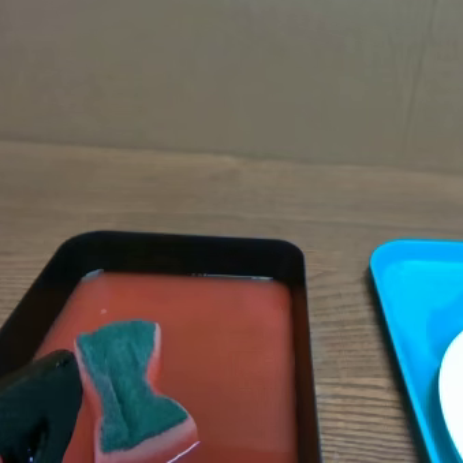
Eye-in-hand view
how far is the sponge at column 145, row 424 in front of gripper along the direction its pointing
Give it in mm. Answer in JSON.

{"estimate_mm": 86}

Which way should you move, and how far in each direction, so you point directly at the sponge at column 145, row 424 (mm)? Answer in JSON. Count right and down as positive.

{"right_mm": -77, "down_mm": 122}

